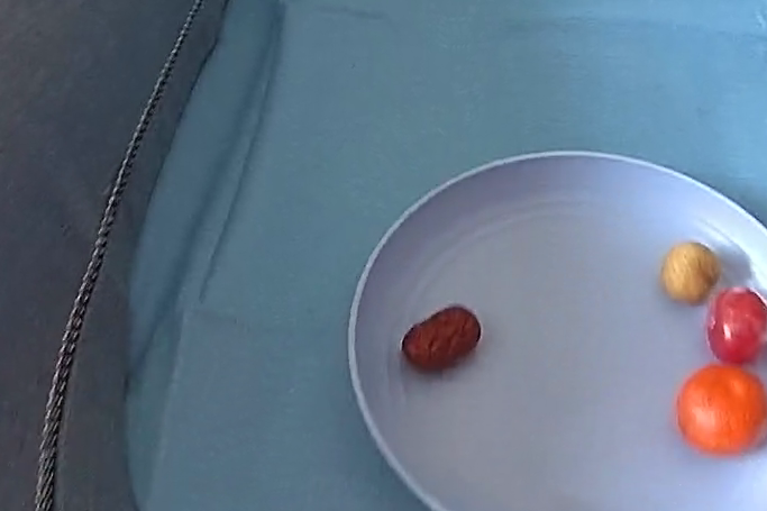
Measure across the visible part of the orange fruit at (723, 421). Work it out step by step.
Real span ≈ 3.4 cm
Endpoints: (723, 365), (723, 454)
Span in the image = 454 - 365 = 89 px
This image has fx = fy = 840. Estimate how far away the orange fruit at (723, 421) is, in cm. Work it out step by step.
Depth = focal length × real span / span in the image = 840 × 3.4 / 89 = 32.1 cm
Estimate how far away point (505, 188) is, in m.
0.372
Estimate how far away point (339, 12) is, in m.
0.475
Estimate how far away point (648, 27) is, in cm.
46.4
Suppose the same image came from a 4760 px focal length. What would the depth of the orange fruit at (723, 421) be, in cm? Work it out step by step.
Depth = focal length × real span / span in the image = 4760 × 3.4 / 89 = 181.8 cm
